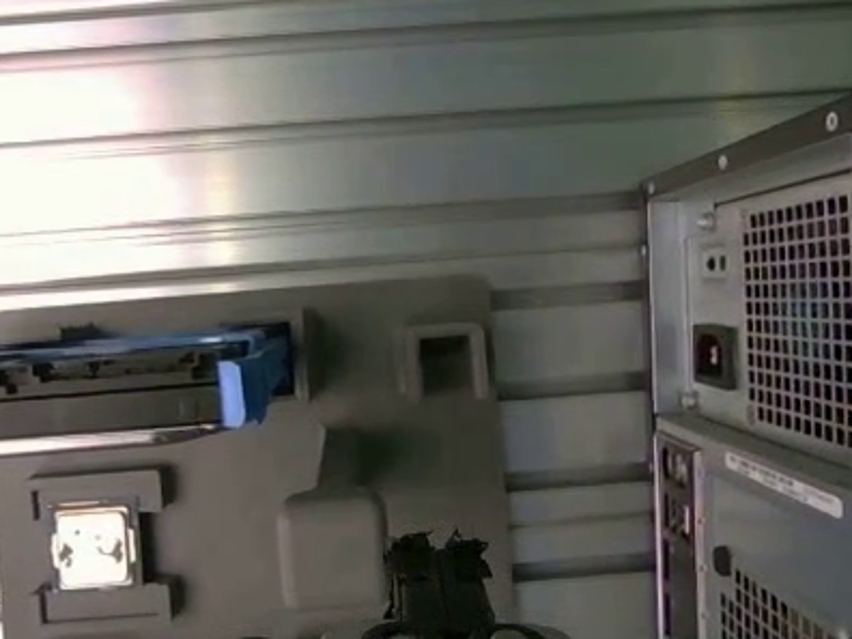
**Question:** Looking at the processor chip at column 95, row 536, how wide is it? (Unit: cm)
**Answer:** About 3.4 cm.

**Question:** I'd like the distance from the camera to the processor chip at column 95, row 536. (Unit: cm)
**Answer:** About 34.9 cm.

